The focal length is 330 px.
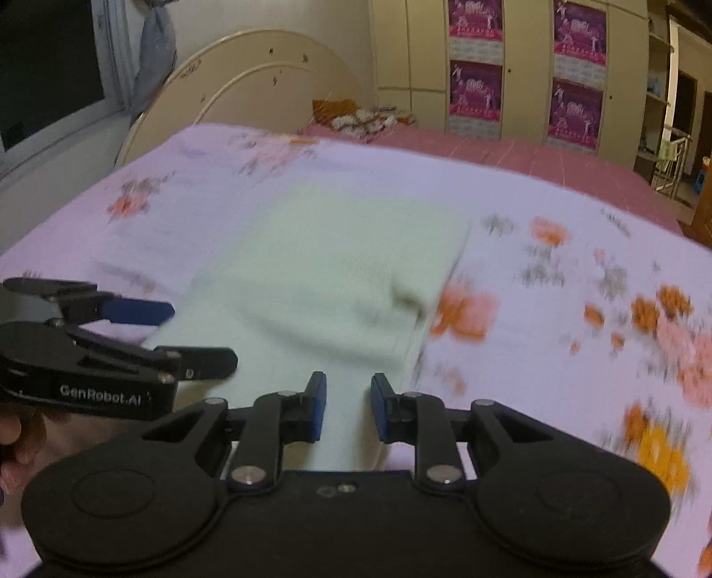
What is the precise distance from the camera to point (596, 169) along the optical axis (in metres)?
1.302

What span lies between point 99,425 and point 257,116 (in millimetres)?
1549

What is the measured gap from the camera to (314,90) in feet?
5.314

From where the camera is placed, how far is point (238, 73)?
1151mm

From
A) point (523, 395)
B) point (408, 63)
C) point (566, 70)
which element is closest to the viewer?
point (523, 395)

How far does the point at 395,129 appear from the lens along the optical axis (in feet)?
6.226

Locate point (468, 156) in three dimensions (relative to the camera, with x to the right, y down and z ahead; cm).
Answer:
(57.4, -71.8, 142.7)

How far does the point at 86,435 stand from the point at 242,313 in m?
0.157

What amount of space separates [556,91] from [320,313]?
8.366 ft

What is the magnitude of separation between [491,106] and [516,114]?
0.634ft

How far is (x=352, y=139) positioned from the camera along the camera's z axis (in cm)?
159.9

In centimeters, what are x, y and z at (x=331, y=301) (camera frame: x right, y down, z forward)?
(-1.1, -0.2, 21.0)

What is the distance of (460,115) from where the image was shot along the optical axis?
2119 millimetres

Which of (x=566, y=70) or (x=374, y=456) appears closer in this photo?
(x=374, y=456)

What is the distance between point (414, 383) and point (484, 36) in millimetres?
2565

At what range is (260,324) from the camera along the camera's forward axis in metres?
0.201

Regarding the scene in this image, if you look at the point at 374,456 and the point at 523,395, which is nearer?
the point at 374,456

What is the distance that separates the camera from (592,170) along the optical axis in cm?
127.6

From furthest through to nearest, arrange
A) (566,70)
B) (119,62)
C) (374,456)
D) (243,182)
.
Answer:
1. (566,70)
2. (119,62)
3. (243,182)
4. (374,456)

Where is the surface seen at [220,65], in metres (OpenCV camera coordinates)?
(-0.542, -1.007, 1.055)

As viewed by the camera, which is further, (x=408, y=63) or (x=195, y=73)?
(x=408, y=63)

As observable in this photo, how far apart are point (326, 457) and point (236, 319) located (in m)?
0.109

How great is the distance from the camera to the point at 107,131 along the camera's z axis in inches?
34.35
